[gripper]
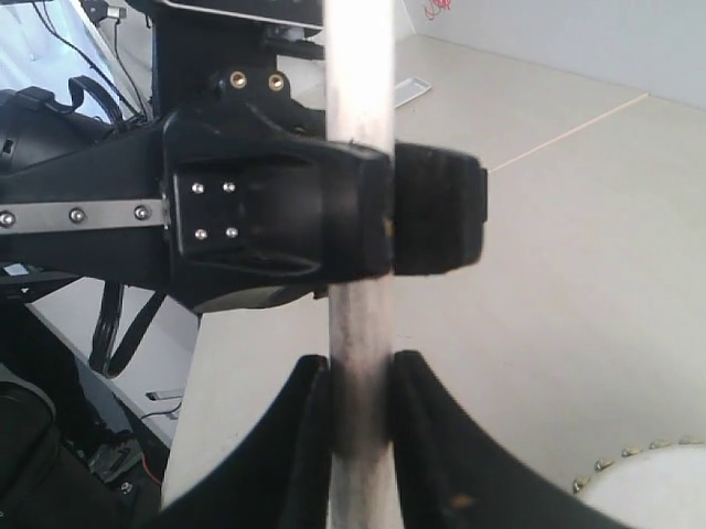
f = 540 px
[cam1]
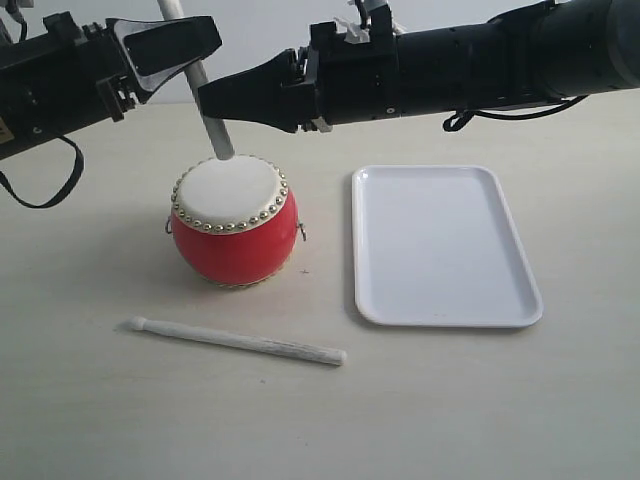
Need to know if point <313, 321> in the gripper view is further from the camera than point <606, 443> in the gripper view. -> Yes.
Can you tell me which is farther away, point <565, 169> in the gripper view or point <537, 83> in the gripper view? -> Point <537, 83> in the gripper view.
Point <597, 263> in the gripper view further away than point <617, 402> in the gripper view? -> Yes.
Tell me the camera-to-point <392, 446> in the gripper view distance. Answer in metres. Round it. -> Approx. 0.11m.
